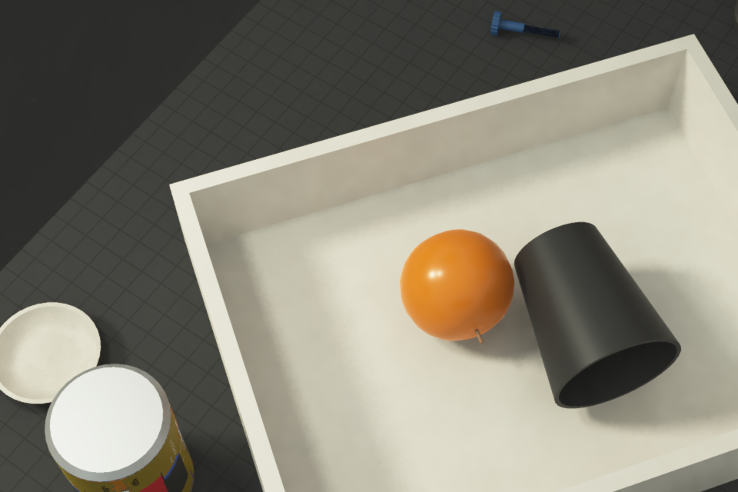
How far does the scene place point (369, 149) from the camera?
2.820ft

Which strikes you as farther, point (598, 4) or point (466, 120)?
point (598, 4)

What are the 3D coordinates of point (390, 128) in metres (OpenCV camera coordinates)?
(0.015, -0.083, 0.855)

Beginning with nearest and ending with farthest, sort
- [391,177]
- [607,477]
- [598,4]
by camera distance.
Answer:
[607,477] → [391,177] → [598,4]

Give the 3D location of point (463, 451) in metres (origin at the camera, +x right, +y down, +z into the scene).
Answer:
(0.064, 0.138, 0.810)

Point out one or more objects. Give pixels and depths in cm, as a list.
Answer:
- bowl [45,350]: 84.9 cm
- can [118,433]: 70.5 cm

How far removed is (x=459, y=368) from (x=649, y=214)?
0.192 metres

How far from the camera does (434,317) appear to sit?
0.802 m

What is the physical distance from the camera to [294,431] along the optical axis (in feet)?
2.685

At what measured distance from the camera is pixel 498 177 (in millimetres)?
920

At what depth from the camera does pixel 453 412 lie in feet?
2.704

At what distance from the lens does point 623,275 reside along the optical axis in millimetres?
793

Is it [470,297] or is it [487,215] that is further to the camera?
[487,215]

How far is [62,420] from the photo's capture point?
2.327ft

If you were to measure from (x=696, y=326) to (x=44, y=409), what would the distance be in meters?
0.459

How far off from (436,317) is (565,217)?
15.8 centimetres

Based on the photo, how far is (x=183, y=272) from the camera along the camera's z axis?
88.4 cm

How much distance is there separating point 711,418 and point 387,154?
290mm
